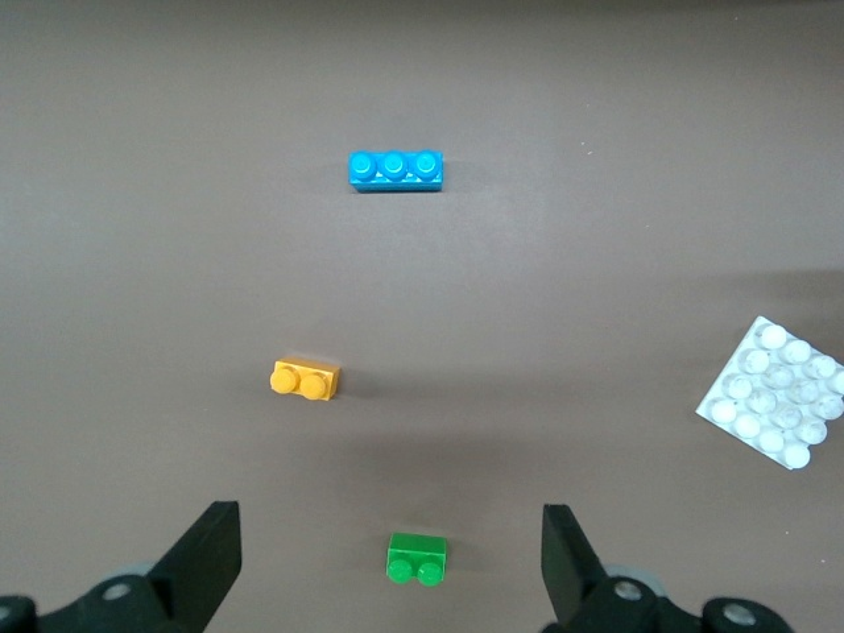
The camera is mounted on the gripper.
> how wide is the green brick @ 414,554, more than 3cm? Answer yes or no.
Yes
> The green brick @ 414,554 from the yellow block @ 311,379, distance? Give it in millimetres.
220mm
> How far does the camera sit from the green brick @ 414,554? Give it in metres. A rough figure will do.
0.55m, roughly.
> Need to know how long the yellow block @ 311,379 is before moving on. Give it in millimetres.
It comes to about 66mm.
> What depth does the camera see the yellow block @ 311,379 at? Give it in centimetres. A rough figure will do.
53cm, roughly.
